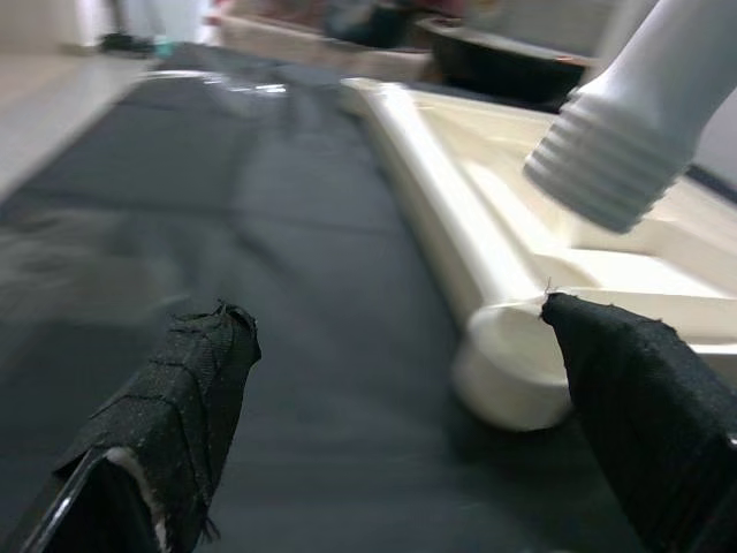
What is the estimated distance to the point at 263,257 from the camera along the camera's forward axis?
0.900 ft

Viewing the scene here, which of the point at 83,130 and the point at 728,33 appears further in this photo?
the point at 83,130

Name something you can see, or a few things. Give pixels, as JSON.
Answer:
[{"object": "socket", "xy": [513, 369]}]

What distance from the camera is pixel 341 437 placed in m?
0.180

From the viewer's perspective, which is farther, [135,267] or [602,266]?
[602,266]

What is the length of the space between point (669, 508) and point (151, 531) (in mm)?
72

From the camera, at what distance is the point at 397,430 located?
0.187m

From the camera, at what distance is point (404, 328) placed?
0.777ft

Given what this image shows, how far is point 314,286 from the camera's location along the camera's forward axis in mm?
258

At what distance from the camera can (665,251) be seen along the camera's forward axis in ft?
1.139

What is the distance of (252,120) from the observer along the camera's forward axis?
45.2 cm

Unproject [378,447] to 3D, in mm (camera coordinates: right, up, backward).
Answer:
(4, -66, -179)

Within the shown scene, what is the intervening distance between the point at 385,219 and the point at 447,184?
0.168 ft

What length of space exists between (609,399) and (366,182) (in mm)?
314

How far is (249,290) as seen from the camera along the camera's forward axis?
9.73 inches

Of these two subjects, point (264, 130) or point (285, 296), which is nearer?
point (285, 296)

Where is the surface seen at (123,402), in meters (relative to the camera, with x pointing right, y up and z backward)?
(-0.034, -0.017, -0.064)

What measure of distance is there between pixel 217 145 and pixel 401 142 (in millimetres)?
155
